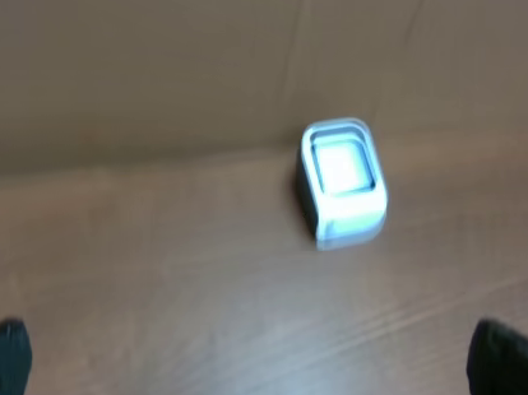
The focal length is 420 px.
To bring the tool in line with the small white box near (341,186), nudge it right.
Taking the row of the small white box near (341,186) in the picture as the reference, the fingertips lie below it.
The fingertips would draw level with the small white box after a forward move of 378 millimetres.
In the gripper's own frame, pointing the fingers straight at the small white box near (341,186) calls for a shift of 117 millimetres to the right and 135 millimetres down.
